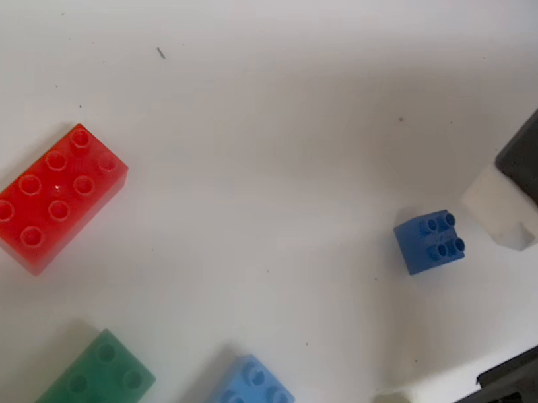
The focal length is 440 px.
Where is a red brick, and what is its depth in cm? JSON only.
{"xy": [55, 196], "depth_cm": 20.2}
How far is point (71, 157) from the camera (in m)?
0.210
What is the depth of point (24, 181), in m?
0.196
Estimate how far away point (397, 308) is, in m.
0.276
